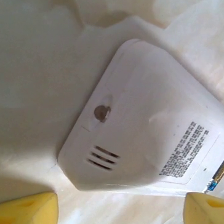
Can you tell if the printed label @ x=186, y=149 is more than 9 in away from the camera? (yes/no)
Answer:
No
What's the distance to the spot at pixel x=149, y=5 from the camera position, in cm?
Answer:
Roughly 8 cm from the viewpoint.
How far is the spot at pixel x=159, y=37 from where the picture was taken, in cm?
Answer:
Roughly 9 cm.
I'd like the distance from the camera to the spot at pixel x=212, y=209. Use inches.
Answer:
The camera is 3 in from the spot at pixel x=212, y=209.
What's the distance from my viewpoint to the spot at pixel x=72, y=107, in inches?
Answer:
Roughly 3 in.
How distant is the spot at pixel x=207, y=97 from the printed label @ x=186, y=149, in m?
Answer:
They're about 0.02 m apart.
